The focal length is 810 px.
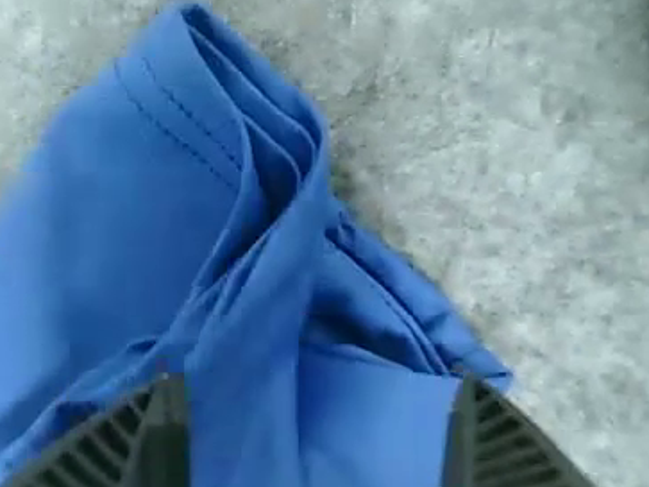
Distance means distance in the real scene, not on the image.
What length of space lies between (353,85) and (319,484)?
0.101 metres

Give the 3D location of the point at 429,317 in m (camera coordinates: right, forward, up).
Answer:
(0.025, 0.198, -0.018)

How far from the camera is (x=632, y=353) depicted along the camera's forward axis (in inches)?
8.12

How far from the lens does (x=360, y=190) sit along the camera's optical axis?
8.28 inches

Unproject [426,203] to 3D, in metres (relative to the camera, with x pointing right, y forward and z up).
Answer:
(0.026, 0.210, 0.010)

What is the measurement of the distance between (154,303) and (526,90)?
108mm

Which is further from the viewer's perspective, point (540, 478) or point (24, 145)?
point (24, 145)

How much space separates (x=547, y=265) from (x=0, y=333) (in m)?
0.136

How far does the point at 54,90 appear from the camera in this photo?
0.214 metres

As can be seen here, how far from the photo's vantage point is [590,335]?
0.207 m

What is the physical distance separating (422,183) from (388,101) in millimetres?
23

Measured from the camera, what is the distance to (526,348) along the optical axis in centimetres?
20.6

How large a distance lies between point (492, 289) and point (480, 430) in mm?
97

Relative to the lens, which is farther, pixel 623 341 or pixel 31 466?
pixel 623 341

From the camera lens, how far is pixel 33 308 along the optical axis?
0.613ft

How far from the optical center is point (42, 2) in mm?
216

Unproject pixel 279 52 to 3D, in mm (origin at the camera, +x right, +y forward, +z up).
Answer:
(-12, 214, 50)

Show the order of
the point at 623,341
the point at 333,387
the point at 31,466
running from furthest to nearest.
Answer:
the point at 623,341 > the point at 333,387 > the point at 31,466

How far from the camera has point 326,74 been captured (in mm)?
214

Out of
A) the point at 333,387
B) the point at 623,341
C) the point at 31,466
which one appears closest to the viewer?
the point at 31,466

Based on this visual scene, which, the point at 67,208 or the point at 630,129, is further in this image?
the point at 630,129

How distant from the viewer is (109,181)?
0.621 feet
